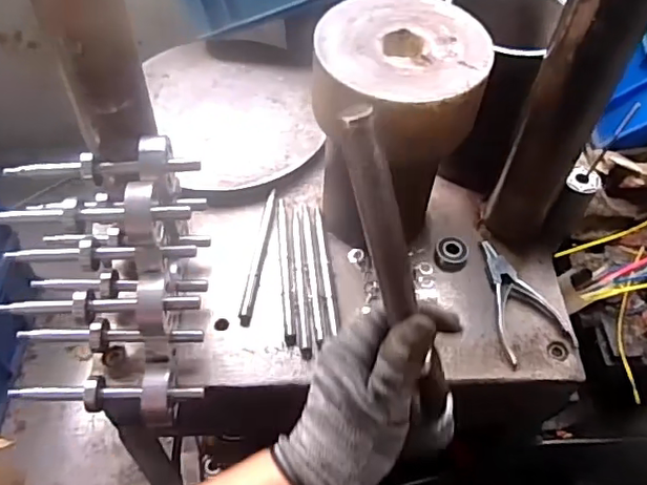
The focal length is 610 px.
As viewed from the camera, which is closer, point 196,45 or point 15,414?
point 196,45

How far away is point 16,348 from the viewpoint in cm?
100.4

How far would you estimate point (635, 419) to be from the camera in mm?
736

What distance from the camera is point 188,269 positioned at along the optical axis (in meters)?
0.63

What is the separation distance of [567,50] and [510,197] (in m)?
0.17

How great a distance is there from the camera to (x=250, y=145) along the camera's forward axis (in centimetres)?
70.5

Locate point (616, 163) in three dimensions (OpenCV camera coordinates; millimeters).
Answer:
(376, -102, 781)

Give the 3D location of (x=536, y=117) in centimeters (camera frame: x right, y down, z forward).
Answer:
(19.1, -11.3, 54.7)

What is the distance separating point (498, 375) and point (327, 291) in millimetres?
179

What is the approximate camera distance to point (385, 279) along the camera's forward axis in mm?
362

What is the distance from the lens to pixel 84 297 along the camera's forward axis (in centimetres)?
49.9

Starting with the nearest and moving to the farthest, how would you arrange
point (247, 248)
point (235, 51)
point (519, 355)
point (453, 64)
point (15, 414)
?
point (453, 64), point (519, 355), point (247, 248), point (235, 51), point (15, 414)

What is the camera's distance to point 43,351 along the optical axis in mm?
1020

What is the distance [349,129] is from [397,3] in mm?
277

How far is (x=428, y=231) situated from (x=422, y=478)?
0.48 meters

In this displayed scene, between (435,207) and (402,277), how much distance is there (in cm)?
33.3

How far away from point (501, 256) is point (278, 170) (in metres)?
0.26

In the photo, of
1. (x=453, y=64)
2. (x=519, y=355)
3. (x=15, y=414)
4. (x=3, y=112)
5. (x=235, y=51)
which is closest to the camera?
(x=453, y=64)

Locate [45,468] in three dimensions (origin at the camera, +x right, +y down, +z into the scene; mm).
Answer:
(-419, 341, 919)

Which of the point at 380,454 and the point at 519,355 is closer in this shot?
the point at 380,454

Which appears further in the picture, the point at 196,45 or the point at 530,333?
the point at 196,45

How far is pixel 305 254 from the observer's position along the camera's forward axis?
0.63 metres

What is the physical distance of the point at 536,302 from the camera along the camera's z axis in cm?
60.8
